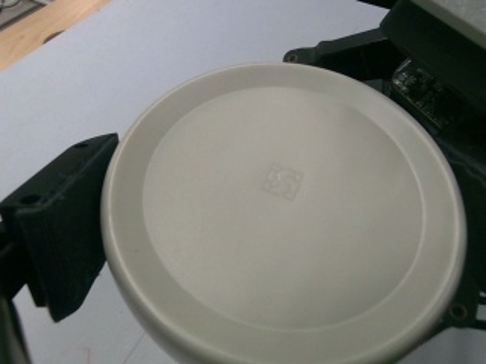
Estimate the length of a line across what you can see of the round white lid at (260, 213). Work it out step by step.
True span ≈ 7.8 cm
Edges: (102, 213), (462, 213)
Apparent span = 462 - 102 = 360 px
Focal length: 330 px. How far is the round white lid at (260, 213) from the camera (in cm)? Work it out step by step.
Depth = focal length · true span / apparent span = 330 · 7.8 / 360 = 7.2 cm
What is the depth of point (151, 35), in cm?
39.4
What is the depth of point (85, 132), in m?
0.31
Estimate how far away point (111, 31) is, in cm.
40.0
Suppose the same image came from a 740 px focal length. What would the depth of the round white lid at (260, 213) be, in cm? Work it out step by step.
Depth = focal length · true span / apparent span = 740 · 7.8 / 360 = 16.0 cm
